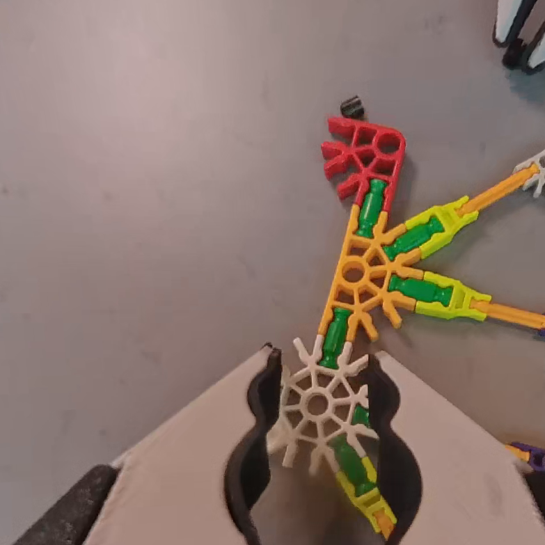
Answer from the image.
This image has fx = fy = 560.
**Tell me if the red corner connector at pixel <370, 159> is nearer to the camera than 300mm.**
yes

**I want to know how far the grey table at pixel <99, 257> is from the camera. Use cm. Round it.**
around 18cm

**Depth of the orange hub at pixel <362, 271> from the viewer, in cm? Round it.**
around 16cm

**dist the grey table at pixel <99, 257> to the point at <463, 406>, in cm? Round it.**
around 12cm

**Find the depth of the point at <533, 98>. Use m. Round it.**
around 0.17m

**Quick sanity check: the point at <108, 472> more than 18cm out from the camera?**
no

